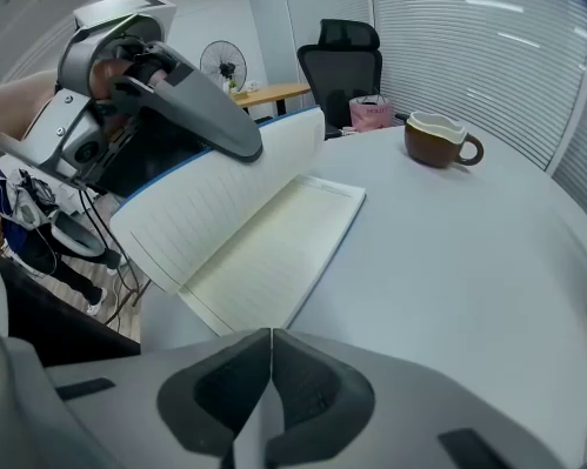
Query: farther from camera: pixel [345, 158] than the notebook at [279, 254]?
Result: Yes
Query: is pixel [364, 308] nearer to camera compared to pixel [286, 242]
Result: Yes
Query: Distance of pixel [366, 124] from the lens? Measure in cm. Tell me briefly.
Result: Looks like 87.3 cm.
Query: I want to know how far pixel [157, 149] is from the camera. Measure in cm. Tell me briefly.
Result: Estimated at 9.6 cm.
Query: Along the viewing direction, how far away is pixel [331, 274]? Measure in cm. Tell me briefly.
Result: It's about 14.5 cm away.
